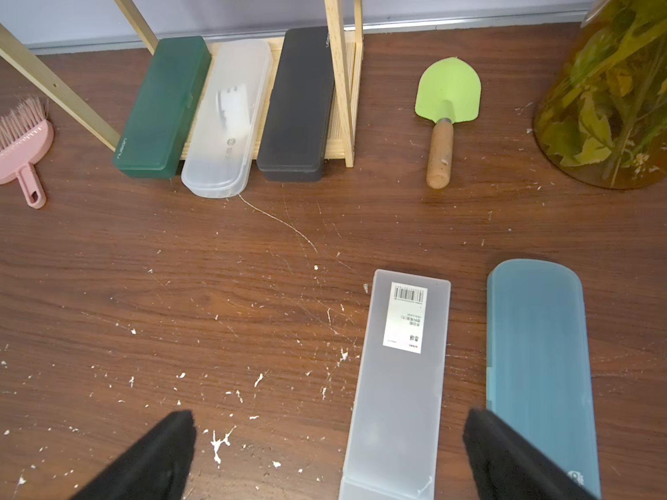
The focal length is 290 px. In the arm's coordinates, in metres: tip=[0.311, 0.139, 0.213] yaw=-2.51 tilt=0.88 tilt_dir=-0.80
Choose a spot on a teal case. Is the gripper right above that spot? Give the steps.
Teal case: pixel (538, 346)
Where the gripper would land: (353, 408)
Error right in the picture ≈ 0.161 m
Error up in the picture ≈ 0.047 m
Picture right, in the arm's axes = (cos(yaw), sin(yaw)) = (cos(-2.51), sin(-2.51)) = (-0.807, -0.590)
Picture up, in the arm's axes = (-sin(yaw), cos(yaw)) = (0.590, -0.807)
Move = error right × picture right + error up × picture up = 0.161 × (-0.807, -0.590) + 0.047 × (0.590, -0.807) = (-0.102, -0.133) m
New position = tip + move = (0.311, 0.139) + (-0.102, -0.133) = (0.209, 0.006) m
Length of the move = √((-0.102)² + (-0.133)²) = 0.168 m
Lined up (within 0.02 m)? 0.168 ≥ 0.02, so no
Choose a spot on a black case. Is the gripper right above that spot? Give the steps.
Black case: pixel (292, 151)
Where the gripper would land: (353, 408)
Error right in the picture ≈ -0.055 m
Error up in the picture ≈ 0.241 m
Picture right, in the arm's axes = (cos(yaw), sin(yaw)) = (cos(-2.51), sin(-2.51)) = (-0.807, -0.590)
Picture up, in the arm's axes = (-sin(yaw), cos(yaw)) = (0.590, -0.807)
Move = error right × picture right + error up × picture up = -0.055 × (-0.807, -0.590) + 0.241 × (0.590, -0.807) = (0.187, -0.162) m
New position = tip + move = (0.311, 0.139) + (0.187, -0.162) = (0.498, -0.023) m
Length of the move = √(0.187² + (-0.162)²) = 0.247 m
Lined up (within 0.02 m)? 0.247 ≥ 0.02, so no
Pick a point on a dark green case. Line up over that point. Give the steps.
Dark green case: pixel (155, 133)
Where the gripper would land: (353, 408)
Error right in the picture ≈ -0.238 m
Error up in the picture ≈ 0.296 m
Picture right, in the arm's axes = (cos(yaw), sin(yaw)) = (cos(-2.51), sin(-2.51)) = (-0.807, -0.590)
Picture up, in the arm's axes = (-sin(yaw), cos(yaw)) = (0.590, -0.807)
Move = error right × picture right + error up × picture up = -0.238 × (-0.807, -0.590) + 0.296 × (0.590, -0.807) = (0.367, -0.098) m
New position = tip + move = (0.311, 0.139) + (0.367, -0.098) = (0.678, 0.041) m
Length of the move = √(0.367² + (-0.098)²) = 0.380 m
Already lined up (within 0.02 m)? 0.380 ≥ 0.02, so no
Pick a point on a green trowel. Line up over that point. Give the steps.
Green trowel: pixel (448, 85)
Where the gripper would land: (353, 408)
Error right in the picture ≈ 0.133 m
Error up in the picture ≈ 0.346 m
Picture right, in the arm's axes = (cos(yaw), sin(yaw)) = (cos(-2.51), sin(-2.51)) = (-0.807, -0.590)
Picture up, in the arm's axes = (-sin(yaw), cos(yaw)) = (0.590, -0.807)
Move = error right × picture right + error up × picture up = 0.133 × (-0.807, -0.590) + 0.346 × (0.590, -0.807) = (0.097, -0.358) m
New position = tip + move = (0.311, 0.139) + (0.097, -0.358) = (0.408, -0.219) m
Length of the move = √(0.097² + (-0.358)²) = 0.371 m
Already lined up (within 0.02 m)? 0.371 ≥ 0.02, so no
